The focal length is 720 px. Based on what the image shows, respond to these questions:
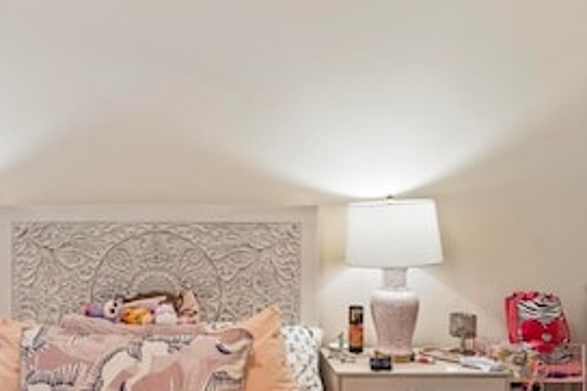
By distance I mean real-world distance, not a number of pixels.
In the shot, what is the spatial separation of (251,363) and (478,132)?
153 centimetres

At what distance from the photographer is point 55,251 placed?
10.2 ft

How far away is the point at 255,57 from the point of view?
3260mm

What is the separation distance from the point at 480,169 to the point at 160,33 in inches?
62.6

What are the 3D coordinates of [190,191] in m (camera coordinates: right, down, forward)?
(-0.47, -0.02, 3.24)

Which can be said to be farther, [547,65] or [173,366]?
[547,65]

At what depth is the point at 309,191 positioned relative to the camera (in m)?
3.30

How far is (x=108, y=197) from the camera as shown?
10.5ft

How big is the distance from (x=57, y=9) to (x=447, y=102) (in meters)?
1.83

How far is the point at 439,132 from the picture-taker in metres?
3.35

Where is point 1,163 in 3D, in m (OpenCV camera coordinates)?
(-1.33, -0.15, 3.15)

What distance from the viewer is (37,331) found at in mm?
2548

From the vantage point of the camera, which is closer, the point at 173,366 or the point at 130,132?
the point at 173,366

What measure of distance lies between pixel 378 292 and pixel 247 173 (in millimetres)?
789

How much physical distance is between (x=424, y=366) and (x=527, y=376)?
18.7 inches

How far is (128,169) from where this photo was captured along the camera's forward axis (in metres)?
3.21

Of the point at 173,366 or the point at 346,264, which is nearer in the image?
the point at 173,366

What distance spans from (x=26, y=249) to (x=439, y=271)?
1.87m

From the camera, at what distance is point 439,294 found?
11.0 feet

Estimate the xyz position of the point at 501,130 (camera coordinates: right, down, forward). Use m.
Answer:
(0.95, -0.30, 3.39)

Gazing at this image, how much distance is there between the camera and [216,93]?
3249 millimetres
